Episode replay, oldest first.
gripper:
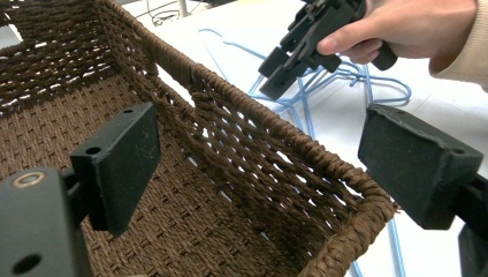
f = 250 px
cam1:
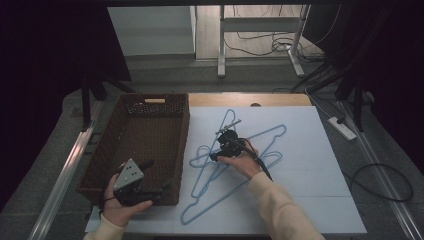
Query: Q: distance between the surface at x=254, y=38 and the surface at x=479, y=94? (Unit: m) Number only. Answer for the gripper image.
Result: 0.345
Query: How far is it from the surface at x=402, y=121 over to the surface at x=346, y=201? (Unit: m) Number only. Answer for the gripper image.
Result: 0.048
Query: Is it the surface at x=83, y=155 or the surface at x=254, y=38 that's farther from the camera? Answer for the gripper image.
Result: surface at x=254, y=38
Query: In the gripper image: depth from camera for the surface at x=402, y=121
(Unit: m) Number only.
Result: 0.079
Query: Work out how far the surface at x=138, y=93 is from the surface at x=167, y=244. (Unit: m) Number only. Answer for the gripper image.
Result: 0.202
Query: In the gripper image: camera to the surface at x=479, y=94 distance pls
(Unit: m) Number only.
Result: 0.342
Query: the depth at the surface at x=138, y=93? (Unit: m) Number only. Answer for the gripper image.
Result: 0.321
